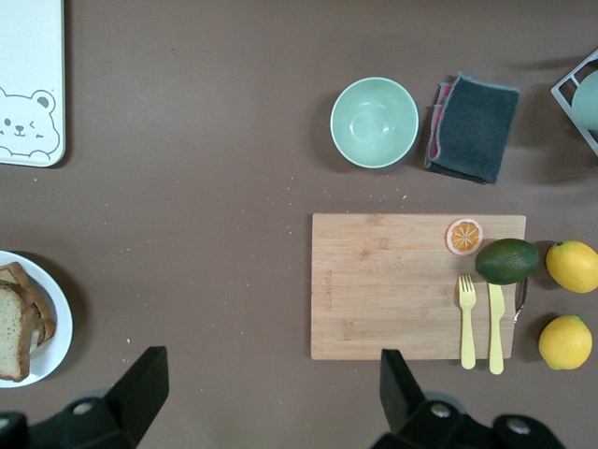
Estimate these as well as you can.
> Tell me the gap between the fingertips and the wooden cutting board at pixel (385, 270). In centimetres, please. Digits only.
42.1
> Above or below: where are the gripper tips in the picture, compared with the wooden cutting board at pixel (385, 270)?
below
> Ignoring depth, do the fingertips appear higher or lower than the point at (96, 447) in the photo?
higher
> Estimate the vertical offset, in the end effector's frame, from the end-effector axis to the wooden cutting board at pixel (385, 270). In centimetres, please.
5.5 down
